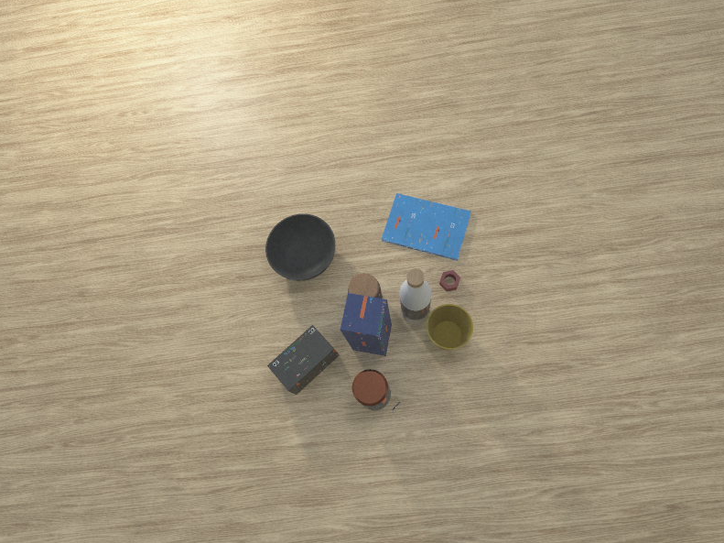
**Would you say the bottle near (416, 298) or the nut near (450, 275) is farther from the camera?
[A] the nut
[B] the bottle**
[A] the nut

**Let me check the distance from the nut near (450, 275) to the bottle near (416, 298).
[A] 37.6 cm
[B] 19.6 cm**
[B] 19.6 cm

**How far from the camera would you say the spot at (70, 64) is?
[A] 208.6 cm
[B] 97.2 cm
[C] 142.4 cm
[D] 66.3 cm**
[C] 142.4 cm

**The spot at (186, 376) from the cup near (449, 326), distance?
[A] 57.0 cm
[B] 112.5 cm
[C] 28.8 cm**
[A] 57.0 cm

**How far off is the spot at (70, 64) from the box near (303, 360)?
[A] 108.8 cm
[B] 67.3 cm
[C] 175.9 cm**
[A] 108.8 cm

